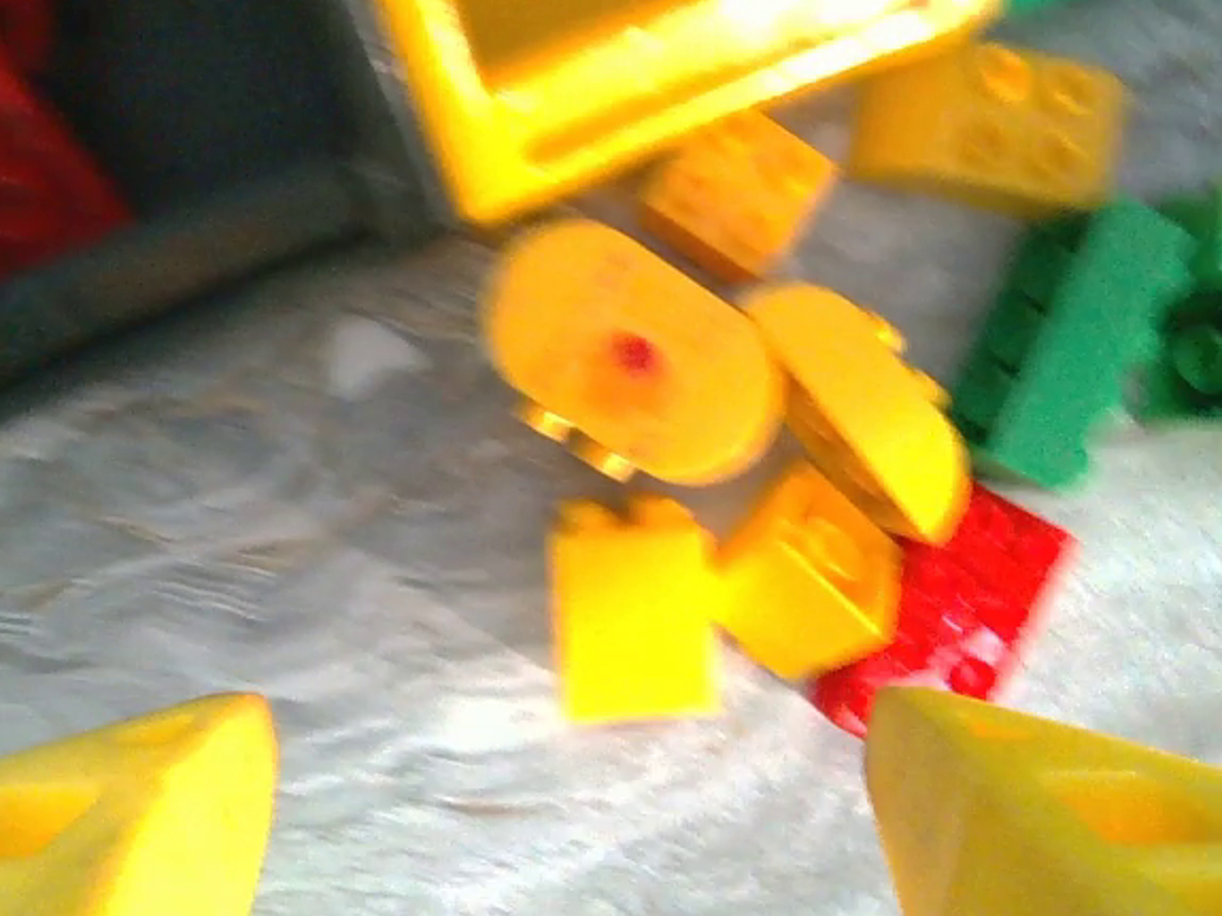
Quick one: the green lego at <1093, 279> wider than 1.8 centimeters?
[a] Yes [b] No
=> a
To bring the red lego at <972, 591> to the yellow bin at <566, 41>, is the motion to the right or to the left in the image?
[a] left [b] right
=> a
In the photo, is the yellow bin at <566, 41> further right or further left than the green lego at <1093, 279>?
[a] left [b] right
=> a
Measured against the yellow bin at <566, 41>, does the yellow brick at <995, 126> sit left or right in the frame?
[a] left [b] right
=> b
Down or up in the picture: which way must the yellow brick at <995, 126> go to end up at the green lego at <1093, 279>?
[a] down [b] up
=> a
